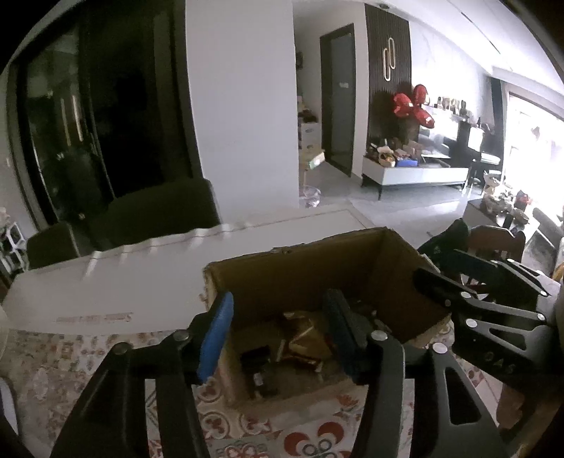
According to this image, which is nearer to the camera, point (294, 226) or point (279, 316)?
point (279, 316)

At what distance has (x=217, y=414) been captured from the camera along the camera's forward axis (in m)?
0.205

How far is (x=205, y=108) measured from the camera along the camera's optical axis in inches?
37.63

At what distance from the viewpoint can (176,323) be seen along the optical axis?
322 millimetres

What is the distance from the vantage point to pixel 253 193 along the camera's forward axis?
1349mm

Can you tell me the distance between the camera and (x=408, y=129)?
6.411ft

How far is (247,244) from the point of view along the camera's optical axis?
48.7 cm

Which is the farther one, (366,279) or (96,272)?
(96,272)

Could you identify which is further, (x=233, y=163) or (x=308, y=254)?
(x=233, y=163)

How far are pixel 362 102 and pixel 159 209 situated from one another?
2.349m

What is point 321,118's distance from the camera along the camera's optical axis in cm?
294.5

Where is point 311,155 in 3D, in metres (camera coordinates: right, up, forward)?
(0.288, 0.767, 1.851)

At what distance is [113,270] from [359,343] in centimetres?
57.1

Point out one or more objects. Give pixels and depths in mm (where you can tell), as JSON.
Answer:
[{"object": "gold-brown packet", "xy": [305, 338], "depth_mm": 250}, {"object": "dark packet", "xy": [259, 370], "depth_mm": 251}, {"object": "patterned cloth", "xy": [63, 356]}]

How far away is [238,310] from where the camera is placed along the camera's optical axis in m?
0.270

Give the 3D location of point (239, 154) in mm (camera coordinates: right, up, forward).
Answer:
(-235, 493, 1174)

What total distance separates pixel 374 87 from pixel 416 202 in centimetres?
137.8

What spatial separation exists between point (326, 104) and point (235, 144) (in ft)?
7.973
